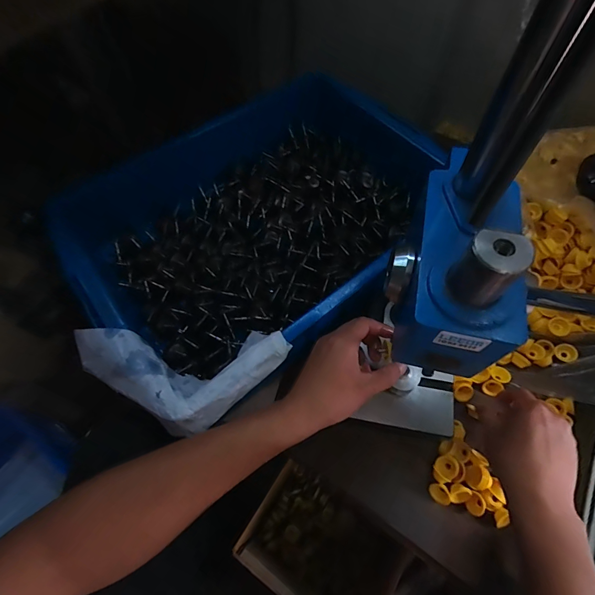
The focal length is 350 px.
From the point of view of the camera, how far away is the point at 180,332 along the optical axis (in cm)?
47.5

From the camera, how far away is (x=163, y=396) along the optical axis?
341 millimetres

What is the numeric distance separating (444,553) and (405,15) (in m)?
0.79

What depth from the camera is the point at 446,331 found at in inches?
8.41

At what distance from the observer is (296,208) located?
57.7 cm

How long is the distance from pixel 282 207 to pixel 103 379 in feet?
1.19

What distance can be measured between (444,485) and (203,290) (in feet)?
1.30

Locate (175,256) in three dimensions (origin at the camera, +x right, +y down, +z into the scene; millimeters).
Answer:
(-186, -62, 531)

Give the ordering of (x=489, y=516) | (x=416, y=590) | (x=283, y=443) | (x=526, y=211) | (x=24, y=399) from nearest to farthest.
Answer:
(x=283, y=443) < (x=489, y=516) < (x=526, y=211) < (x=416, y=590) < (x=24, y=399)

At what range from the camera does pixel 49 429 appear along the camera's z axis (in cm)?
74.2

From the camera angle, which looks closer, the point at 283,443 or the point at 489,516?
the point at 283,443

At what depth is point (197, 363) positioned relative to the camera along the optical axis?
1.496 ft

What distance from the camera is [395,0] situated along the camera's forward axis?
22.84 inches

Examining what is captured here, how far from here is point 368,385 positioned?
33.9 centimetres

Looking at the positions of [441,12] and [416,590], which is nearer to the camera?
[441,12]

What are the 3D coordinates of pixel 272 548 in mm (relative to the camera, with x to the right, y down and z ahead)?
(-44, 444, 616)

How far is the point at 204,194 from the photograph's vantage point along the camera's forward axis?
22.71 inches

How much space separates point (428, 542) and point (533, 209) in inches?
17.45

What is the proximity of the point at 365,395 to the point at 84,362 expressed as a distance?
30.9 centimetres

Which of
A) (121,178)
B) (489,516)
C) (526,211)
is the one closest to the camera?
(489,516)

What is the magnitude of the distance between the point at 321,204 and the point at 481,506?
0.46m

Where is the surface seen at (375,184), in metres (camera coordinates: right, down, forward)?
(0.132, -0.192, 0.592)

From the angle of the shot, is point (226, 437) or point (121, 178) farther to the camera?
point (121, 178)
